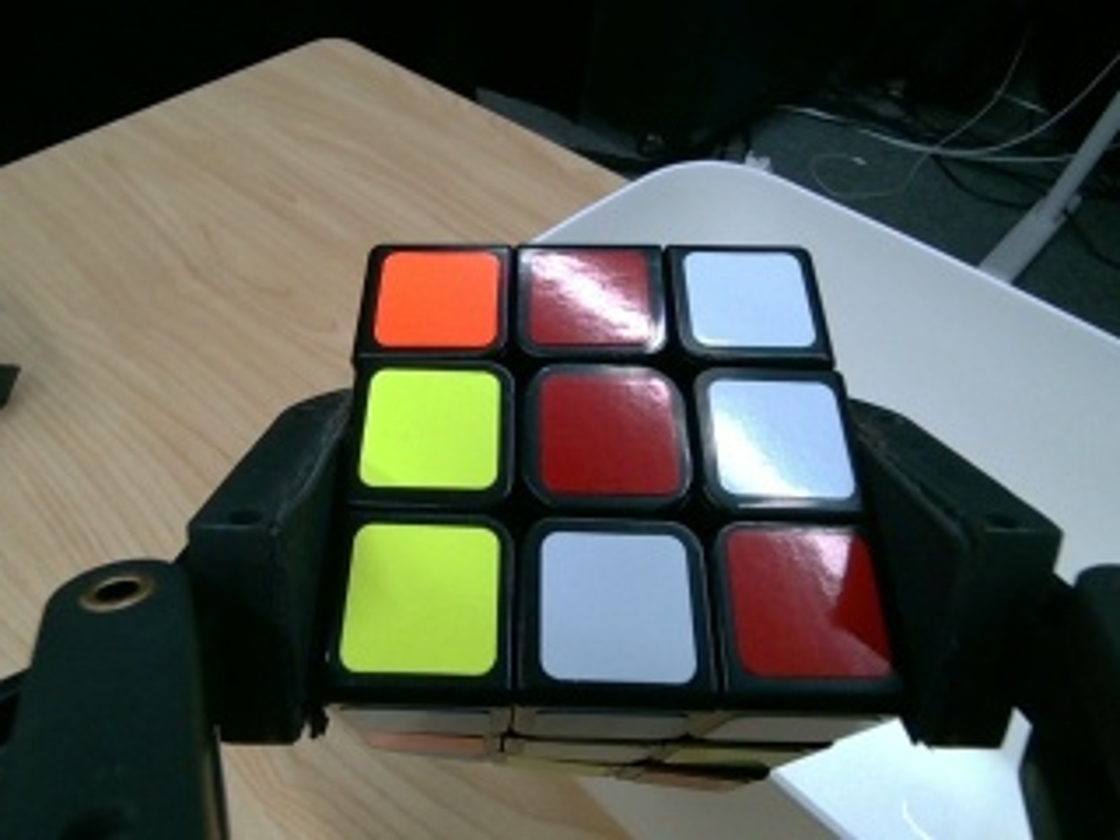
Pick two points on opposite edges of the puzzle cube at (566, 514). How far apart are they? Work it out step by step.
Real size ≈ 5.8 cm
Edges: (341, 514), (862, 514)
Size in pixels = 862 − 341 = 521 px
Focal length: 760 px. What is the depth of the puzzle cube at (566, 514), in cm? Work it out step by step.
Distance = focal length × real size ÷ size in pixels = 760 × 5.8 ÷ 521 = 8.5 cm
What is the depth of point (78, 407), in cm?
39.4
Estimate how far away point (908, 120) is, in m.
1.835
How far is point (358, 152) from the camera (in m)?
0.550
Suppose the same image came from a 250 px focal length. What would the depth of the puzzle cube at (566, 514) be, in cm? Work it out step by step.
Distance = focal length × real size ÷ size in pixels = 250 × 5.8 ÷ 521 = 2.8 cm
